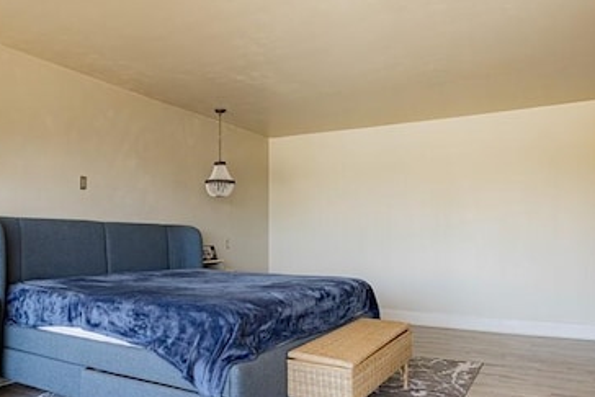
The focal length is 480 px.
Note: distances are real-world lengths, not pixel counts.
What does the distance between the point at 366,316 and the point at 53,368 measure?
2419 mm

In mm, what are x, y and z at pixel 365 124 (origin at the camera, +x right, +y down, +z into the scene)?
(900, -980, 6734)

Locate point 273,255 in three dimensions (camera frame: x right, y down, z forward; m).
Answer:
(-0.39, 0.90, 7.39)

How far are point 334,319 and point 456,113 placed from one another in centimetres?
372

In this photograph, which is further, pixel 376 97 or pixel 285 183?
pixel 285 183

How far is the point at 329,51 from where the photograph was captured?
401 centimetres

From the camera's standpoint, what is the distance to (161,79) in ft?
15.1

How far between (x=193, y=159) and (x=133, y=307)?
11.0 feet

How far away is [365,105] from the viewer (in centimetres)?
571

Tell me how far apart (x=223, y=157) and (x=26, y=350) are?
3753mm

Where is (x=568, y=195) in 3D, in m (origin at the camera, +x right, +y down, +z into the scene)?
(3.06, -0.01, 5.75)

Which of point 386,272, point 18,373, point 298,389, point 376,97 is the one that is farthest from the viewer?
point 386,272

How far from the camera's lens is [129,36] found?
363 centimetres

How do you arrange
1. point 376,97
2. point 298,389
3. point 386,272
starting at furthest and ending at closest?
point 386,272 → point 376,97 → point 298,389

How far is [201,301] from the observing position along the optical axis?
275cm

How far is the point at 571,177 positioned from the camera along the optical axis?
226 inches

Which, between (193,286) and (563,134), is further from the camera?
(563,134)

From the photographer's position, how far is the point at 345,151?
705 cm

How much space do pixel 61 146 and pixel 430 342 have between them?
13.9 ft

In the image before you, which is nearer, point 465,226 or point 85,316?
point 85,316

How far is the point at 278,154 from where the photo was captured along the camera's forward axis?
750 centimetres

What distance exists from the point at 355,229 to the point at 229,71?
3279 millimetres

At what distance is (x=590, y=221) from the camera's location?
18.5ft
